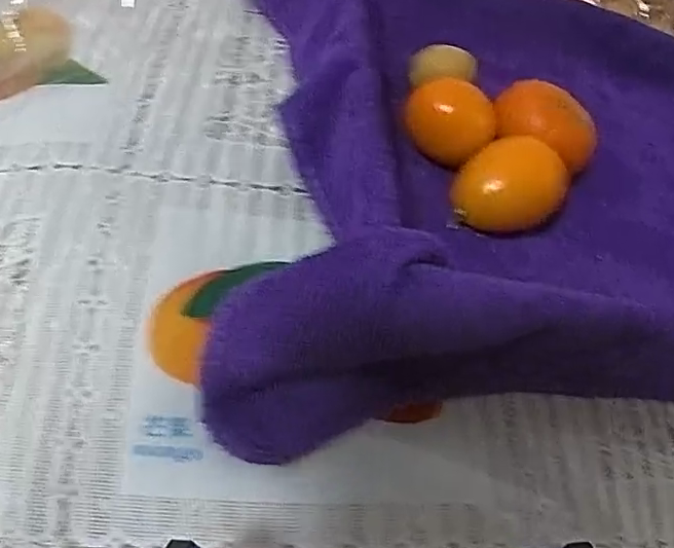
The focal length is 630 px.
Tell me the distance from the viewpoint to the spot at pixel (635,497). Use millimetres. 167mm
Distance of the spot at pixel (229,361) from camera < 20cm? yes
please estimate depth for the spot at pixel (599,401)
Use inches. 7.4in
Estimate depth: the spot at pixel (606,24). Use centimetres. 30.2cm
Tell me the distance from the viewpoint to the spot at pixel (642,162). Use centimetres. 27.0cm
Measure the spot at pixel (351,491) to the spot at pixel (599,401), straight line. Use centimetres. 9.0cm
